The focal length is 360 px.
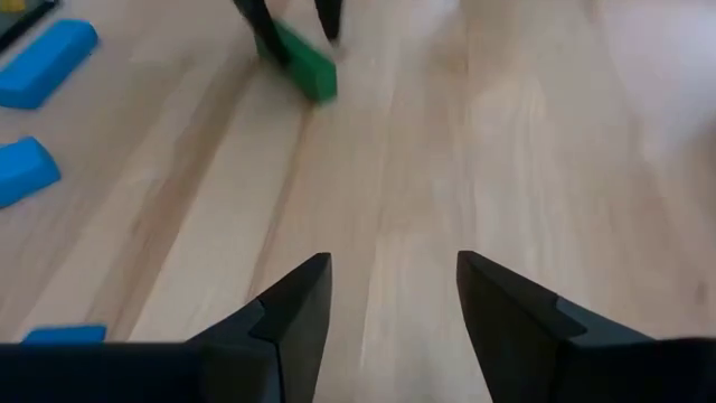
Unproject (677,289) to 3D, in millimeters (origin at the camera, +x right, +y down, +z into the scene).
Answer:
(136, 37, 155)

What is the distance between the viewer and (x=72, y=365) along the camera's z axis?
37 mm

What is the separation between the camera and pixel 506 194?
18.4 cm

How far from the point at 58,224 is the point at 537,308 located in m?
0.209

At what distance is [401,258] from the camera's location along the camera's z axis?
164 mm

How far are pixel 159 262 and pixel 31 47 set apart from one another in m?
0.191

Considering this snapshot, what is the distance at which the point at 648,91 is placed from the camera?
0.229m

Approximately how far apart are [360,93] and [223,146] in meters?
0.089

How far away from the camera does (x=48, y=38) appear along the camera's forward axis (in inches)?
9.47

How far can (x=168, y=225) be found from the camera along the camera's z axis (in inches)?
6.85

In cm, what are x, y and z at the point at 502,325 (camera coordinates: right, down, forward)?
(3.0, 2.6, 7.8)

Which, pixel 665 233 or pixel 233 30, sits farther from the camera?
pixel 233 30

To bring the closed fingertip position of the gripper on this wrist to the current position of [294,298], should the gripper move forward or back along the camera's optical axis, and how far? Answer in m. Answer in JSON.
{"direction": "back", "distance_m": 0.035}

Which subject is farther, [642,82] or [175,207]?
[642,82]

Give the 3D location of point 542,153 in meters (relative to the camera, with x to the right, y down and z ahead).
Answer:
(0.099, -0.027, 0.199)

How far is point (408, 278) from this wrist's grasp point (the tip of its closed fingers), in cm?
5.2

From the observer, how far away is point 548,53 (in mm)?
252

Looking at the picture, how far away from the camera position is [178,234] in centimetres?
17.1

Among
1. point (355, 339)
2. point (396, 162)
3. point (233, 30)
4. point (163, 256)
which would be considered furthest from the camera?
point (233, 30)

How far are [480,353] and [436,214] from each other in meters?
0.094

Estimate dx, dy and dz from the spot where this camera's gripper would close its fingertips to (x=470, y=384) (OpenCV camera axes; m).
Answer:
(0.030, 0.049, 0.025)

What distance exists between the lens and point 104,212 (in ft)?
0.586

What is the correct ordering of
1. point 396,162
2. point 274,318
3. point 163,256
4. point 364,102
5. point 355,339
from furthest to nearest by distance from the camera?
point 364,102, point 396,162, point 163,256, point 355,339, point 274,318

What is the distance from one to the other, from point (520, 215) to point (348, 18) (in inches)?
7.88

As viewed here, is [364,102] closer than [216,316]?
No

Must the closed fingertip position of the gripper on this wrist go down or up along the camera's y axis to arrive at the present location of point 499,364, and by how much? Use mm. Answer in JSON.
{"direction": "down", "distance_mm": 17}

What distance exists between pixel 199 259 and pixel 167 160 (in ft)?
0.222
